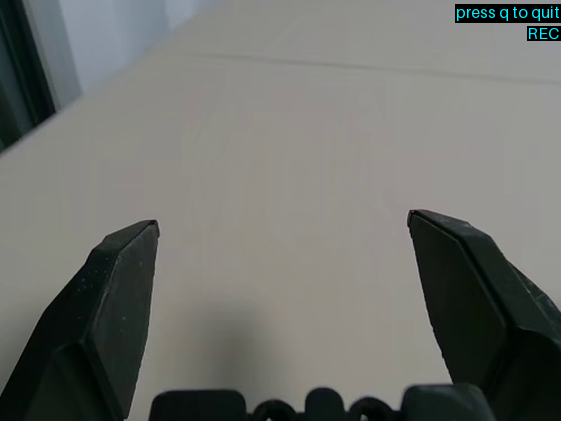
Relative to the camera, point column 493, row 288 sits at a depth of nine centimetres.
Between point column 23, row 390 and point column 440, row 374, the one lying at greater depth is point column 440, row 374.
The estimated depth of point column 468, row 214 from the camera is twenty-six centimetres.
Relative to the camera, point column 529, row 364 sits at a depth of eight centimetres.
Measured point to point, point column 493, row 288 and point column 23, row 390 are eight centimetres apart.
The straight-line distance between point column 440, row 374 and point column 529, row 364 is eleven centimetres.
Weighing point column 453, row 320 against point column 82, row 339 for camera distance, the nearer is point column 82, row 339.
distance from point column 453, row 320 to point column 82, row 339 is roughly eight centimetres
